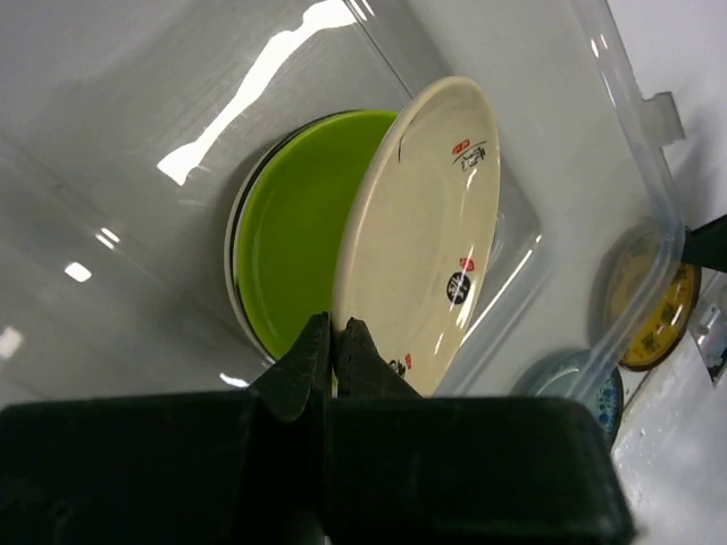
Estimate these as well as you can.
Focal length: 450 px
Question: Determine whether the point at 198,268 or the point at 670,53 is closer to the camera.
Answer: point at 198,268

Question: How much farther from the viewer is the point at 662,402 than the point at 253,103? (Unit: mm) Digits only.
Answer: 261

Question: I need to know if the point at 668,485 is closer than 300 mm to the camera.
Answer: no

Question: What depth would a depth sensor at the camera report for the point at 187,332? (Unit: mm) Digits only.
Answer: 244

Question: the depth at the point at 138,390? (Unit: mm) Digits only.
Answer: 237

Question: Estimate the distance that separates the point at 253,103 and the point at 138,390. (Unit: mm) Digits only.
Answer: 166

